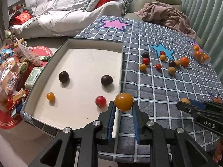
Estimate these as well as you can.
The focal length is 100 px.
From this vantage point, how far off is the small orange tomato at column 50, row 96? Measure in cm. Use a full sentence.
The distance between the lens and the small orange tomato at column 50, row 96 is 17.3 centimetres.
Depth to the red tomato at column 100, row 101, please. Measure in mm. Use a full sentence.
The depth of the red tomato at column 100, row 101 is 186 millimetres.
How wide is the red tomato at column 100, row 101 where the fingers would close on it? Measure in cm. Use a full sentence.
The red tomato at column 100, row 101 is roughly 2.2 centimetres across.
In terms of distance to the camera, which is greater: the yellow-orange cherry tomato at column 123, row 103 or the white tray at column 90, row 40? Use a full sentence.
Comparing the yellow-orange cherry tomato at column 123, row 103 with the white tray at column 90, row 40, the object at greater depth is the white tray.
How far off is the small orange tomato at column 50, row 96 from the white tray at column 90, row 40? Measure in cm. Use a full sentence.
The white tray at column 90, row 40 and the small orange tomato at column 50, row 96 are 23.1 centimetres apart.
